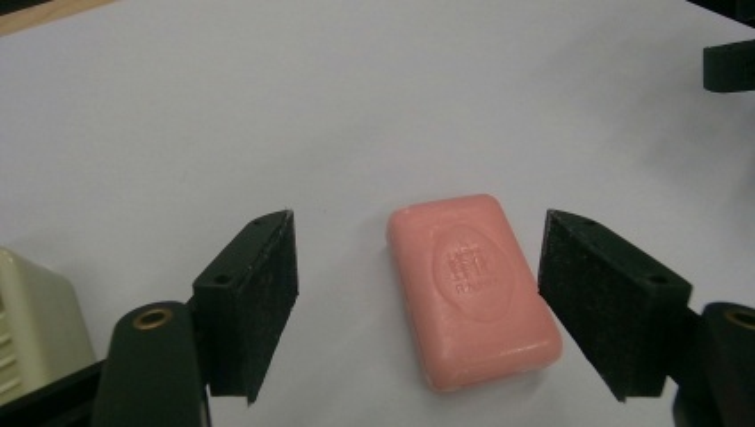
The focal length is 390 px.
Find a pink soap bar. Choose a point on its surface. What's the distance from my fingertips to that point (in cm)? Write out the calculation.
Where the fingertips would meet: pixel (410, 239), depth ≈ 11.4 cm
Pink soap bar: pixel (487, 333), depth ≈ 14.2 cm
Ahead = object depth - fingertip depth = 14.2 - 11.4 = 2.8 cm
Right of the fingertips ≈ 3.1 cm
Down from the fingertips ≈ 3.7 cm
Straight-line distance = sqrt(ahead^2 + right^2 + down^2) = sqrt(2.8^2 + 3.1^2 + 3.7^2) = 5.6 cm
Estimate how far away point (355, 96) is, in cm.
24.9
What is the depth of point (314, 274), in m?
0.183
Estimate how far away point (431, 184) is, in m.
0.213
